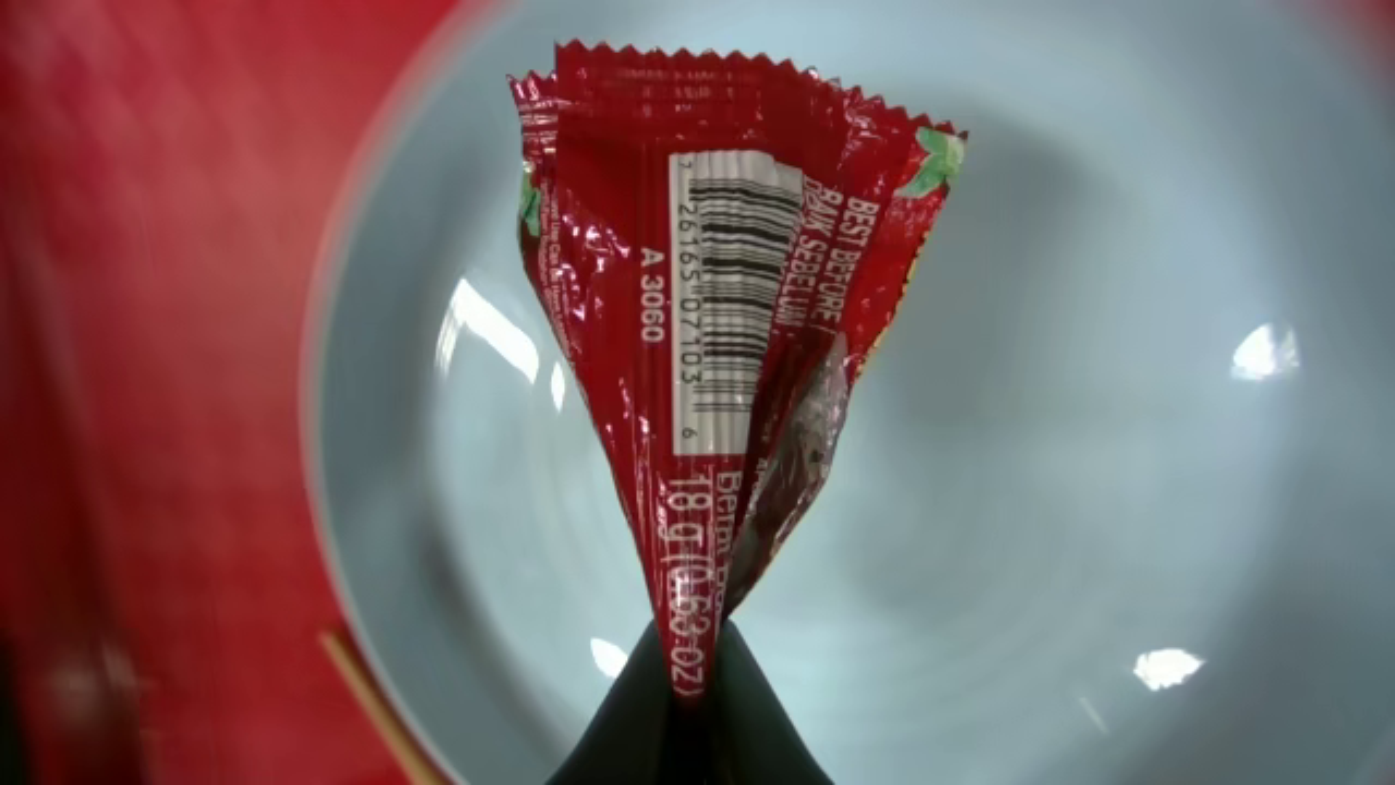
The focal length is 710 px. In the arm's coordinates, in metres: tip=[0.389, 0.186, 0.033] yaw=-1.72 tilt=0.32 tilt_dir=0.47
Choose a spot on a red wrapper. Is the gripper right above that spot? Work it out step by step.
Red wrapper: at (737, 186)
Spot straight below the gripper: (730, 545)
Offset right in the picture ≈ 0.007 m
Offset up in the picture ≈ 0.059 m
Picture right, in the arm's axes = (cos(yaw), sin(yaw)) = (cos(-1.72), sin(-1.72)) = (-0.149, -0.989)
Picture up, in the arm's axes = (-sin(yaw), cos(yaw)) = (0.989, -0.149)
Move = offset right × picture right + offset up × picture up = 0.007 × (-0.149, -0.989) + 0.059 × (0.989, -0.149) = (0.057, -0.016) m
New position = tip + move = (0.389, 0.186) + (0.057, -0.016) = (0.446, 0.170) m
Length of the move = √(0.057² + (-0.016)²) = 0.059 m
Lined up (within 0.02 m)? 0.059 ≥ 0.02, so no
